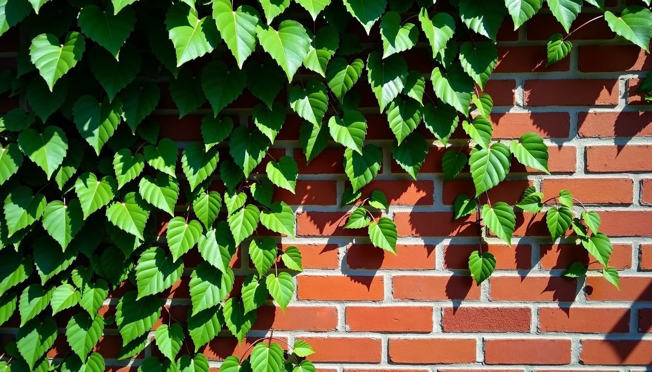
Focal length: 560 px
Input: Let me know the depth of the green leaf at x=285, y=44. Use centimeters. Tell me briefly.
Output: The camera sees the green leaf at x=285, y=44 at a depth of 117.3 cm.
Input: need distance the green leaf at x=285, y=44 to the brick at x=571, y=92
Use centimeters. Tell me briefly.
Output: Going straight from the green leaf at x=285, y=44 to the brick at x=571, y=92 covers 64.2 cm.
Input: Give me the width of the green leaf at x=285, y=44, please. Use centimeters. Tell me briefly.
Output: Side to side, the width of the green leaf at x=285, y=44 is about 9.1 cm.
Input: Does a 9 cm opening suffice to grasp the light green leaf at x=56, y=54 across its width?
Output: No.
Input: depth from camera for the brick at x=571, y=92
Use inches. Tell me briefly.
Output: Relative to the camera, the brick at x=571, y=92 sits at a depth of 49.3 in.
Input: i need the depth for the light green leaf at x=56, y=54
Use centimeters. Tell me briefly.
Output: The camera sees the light green leaf at x=56, y=54 at a depth of 117.9 cm.
